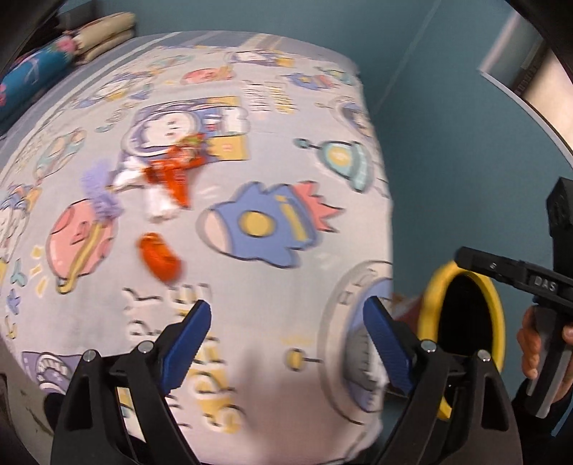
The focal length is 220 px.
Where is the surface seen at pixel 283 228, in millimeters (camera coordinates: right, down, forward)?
(-5, -21, 308)

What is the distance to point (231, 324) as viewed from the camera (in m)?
0.23

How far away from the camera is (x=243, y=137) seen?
37.9 cm

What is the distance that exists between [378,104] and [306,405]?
70.73 inches

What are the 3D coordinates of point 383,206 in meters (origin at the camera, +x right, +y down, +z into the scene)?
(0.182, -0.069, 0.385)

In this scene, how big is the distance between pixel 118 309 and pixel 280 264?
21.8 cm

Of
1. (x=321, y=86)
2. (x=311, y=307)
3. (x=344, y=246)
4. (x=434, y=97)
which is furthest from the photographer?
(x=434, y=97)

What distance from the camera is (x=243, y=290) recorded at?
0.837 feet

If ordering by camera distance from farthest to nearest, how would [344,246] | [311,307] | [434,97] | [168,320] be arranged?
[434,97]
[344,246]
[311,307]
[168,320]

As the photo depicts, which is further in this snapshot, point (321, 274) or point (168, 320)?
point (321, 274)

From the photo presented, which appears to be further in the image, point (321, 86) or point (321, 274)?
point (321, 86)

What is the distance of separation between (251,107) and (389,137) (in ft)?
3.33

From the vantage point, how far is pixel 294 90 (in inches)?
20.16

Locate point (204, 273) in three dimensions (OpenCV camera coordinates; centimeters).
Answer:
(-10.0, 3.7, 25.4)

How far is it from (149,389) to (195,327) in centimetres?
4.8

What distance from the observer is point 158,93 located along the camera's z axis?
1.361ft

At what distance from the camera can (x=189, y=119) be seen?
38.1cm

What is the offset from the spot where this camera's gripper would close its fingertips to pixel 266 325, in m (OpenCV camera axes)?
(-0.023, 0.060, 0.111)

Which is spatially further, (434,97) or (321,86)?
(434,97)

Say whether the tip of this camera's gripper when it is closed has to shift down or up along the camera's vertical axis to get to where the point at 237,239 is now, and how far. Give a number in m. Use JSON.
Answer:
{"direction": "up", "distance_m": 0.040}

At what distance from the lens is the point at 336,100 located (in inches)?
21.38

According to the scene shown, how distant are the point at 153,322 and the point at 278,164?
1.013ft

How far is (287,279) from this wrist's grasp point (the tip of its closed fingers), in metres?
0.14

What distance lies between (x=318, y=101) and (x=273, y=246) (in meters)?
0.46

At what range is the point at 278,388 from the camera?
0.21m

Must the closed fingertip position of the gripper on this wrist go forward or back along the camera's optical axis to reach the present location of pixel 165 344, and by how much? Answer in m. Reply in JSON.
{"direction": "back", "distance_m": 0.056}

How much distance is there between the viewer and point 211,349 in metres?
0.21
